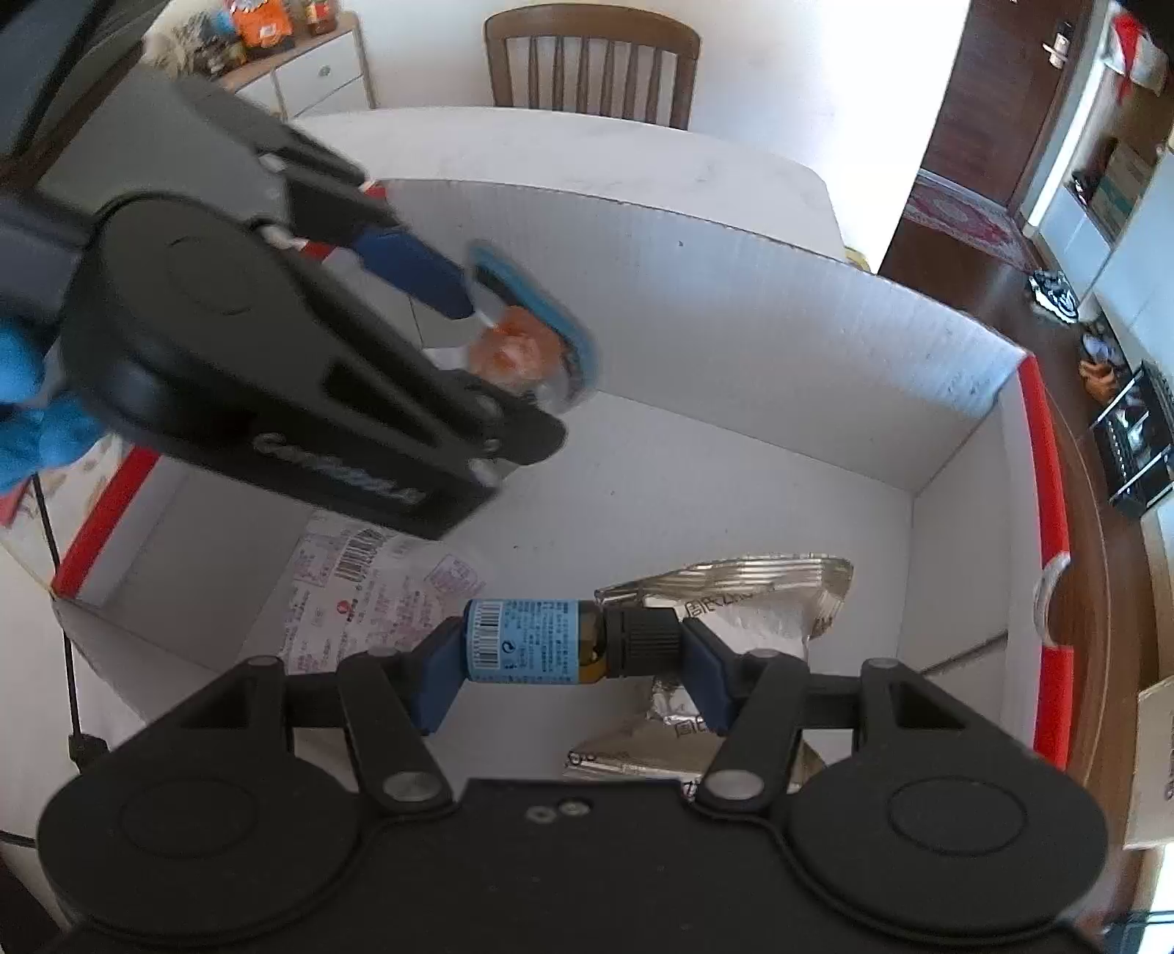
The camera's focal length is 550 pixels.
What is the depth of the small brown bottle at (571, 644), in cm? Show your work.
Actual size ≈ 2.0 cm
Opposite edges: (571, 683), (573, 601)
Size in pixels = √((573 - 571)² + (683 - 601)²) = 82 px
Depth = focal length × actual size / size in pixels = 550 × 2.0 / 82 = 13.4 cm
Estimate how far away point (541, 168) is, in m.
0.396
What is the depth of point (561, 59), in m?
0.860
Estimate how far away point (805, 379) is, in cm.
21.3
